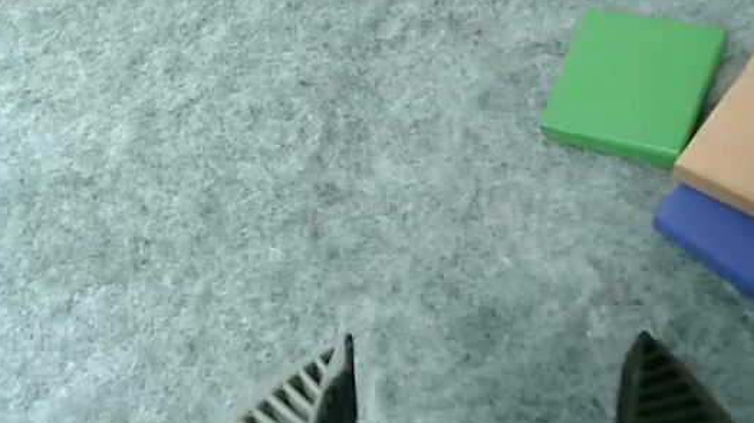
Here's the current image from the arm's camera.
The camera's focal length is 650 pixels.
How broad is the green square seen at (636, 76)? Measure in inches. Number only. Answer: 1.4
